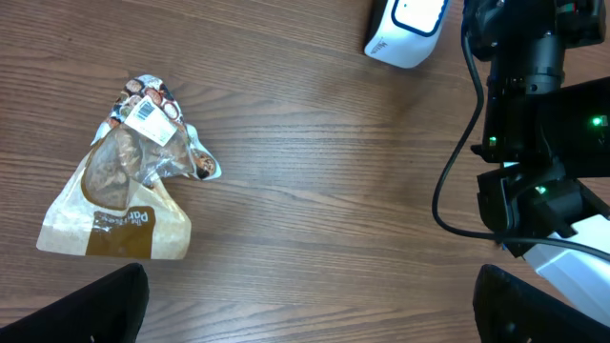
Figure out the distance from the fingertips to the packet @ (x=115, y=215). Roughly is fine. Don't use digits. Thirty-three centimetres
